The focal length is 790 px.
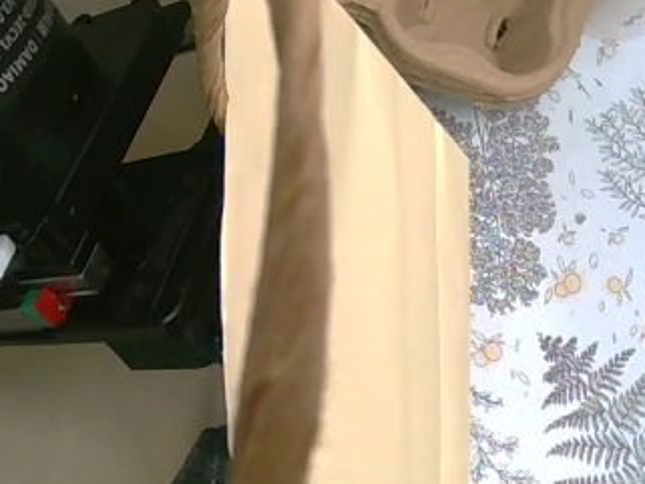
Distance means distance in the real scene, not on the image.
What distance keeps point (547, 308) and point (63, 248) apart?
13.35 inches

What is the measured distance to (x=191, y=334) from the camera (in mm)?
152

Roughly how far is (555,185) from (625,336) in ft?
0.30

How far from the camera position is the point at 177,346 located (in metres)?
0.15

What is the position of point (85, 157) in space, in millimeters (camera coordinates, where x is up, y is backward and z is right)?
(18, -165, -50)

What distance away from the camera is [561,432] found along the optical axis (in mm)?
429

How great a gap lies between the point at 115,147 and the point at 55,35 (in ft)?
0.09

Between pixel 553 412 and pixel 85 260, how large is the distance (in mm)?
336

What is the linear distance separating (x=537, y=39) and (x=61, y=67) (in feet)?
1.02

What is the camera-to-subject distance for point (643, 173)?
47.2 cm

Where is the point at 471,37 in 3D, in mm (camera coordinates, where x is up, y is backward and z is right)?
(109, -455, 79)

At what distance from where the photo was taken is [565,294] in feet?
1.47

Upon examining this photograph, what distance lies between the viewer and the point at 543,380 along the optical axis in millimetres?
435

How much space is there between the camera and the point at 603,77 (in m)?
0.48

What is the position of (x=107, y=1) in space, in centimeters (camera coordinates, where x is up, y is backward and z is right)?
(7.3, -24.5, -6.6)

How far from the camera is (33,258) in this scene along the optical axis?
157 millimetres

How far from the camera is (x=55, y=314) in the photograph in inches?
6.32
